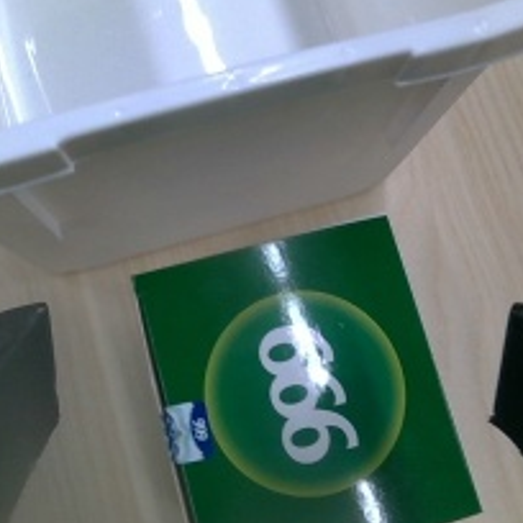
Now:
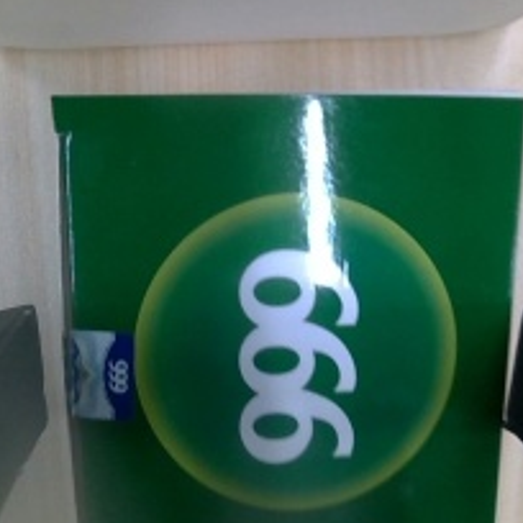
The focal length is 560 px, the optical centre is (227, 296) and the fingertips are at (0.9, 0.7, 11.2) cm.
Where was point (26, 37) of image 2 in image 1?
[78, 259]
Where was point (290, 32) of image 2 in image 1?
[248, 216]
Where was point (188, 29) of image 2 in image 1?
[184, 231]
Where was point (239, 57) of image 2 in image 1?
[219, 242]
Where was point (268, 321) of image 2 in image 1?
[282, 371]
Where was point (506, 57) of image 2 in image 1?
[392, 198]
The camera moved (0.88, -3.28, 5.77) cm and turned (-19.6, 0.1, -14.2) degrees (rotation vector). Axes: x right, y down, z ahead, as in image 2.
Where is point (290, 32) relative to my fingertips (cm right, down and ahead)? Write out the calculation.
In image 1: (248, 216)
Lens distortion: small, but the parallax is too slight for a reliable depth
Depth by eye ≈ 14.6 cm
Right of the camera = (x − centre x) × depth / focal length = (290 − 227) × 14.6 / 560 = 1.6 cm
Down from the camera = (y − centre y) × depth / focal length = (32 − 296) × 14.6 / 560 = -6.9 cm
Offset = (right, down, depth) − fingertips = (1.6, -6.9, 14.6) − (0.9, 0.7, 11.2) = (0.7, -7.6, 3.4) cm
Between the fingers? no
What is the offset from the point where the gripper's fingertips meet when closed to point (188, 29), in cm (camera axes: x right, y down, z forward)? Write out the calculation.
In image 1: (184, 231)
Lens distortion: small
With the camera's turn undone = (184, 231) rotated by (19.6, -0.1, 14.2) degrees = (223, 12)
Disparity in x = 223 − 188 = 35 px
Pixels from centre = 223 − 227 = -4 px
Depth = (focal length × move right − pixels from centre × move ahead) / disparity = (560 × 0.88 − (-4) × 5.77) / 35 = (492.8 − (-23.08)) / 35 = 515.88 / 35 = 14.7 cm
Right of the camera = (x − centre x) × depth / focal length = (188 − 227) × 14.7 / 560 = -1.0 cm
Down from the camera = (y − centre y) × depth / focal length = (29 − 296) × 14.7 / 560 = -7.0 cm
Offset = (right, down, depth) − fingertips = (-1.0, -7.0, 14.7) − (0.9, 0.7, 11.2) = (-1.9, -7.7, 3.5) cm
Between the fingers? no
